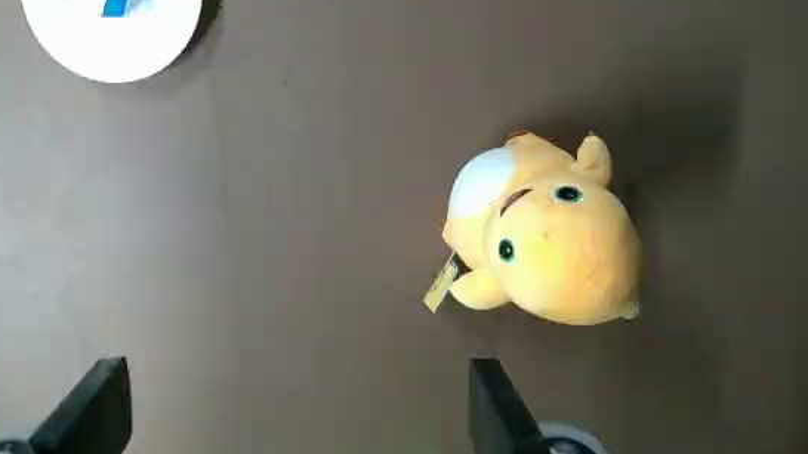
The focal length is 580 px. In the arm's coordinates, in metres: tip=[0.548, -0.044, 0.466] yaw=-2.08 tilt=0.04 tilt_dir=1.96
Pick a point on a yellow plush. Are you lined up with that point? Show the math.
Yellow plush: pixel (539, 237)
Going straight down, the gripper lands at: (341, 149)
Gap right in the picture ≈ 0.142 m
Gap up in the picture ≈ -0.035 m
Picture right, in the arm's axes = (cos(yaw), sin(yaw)) = (cos(-2.08), sin(-2.08)) = (-0.487, -0.873)
Picture up, in the arm's axes = (-sin(yaw), cos(yaw)) = (0.873, -0.487)
Move = gap right × picture right + gap up × picture up = 0.142 × (-0.487, -0.873) + (-0.035) × (0.873, -0.487) = (-0.100, -0.107) m
New position = tip + move = (0.548, -0.044) + (-0.100, -0.107) = (0.448, -0.151) m
Length of the move = √((-0.100)² + (-0.107)²) = 0.146 m
Lined up (within 0.02 m)? 0.146 ≥ 0.02, so no
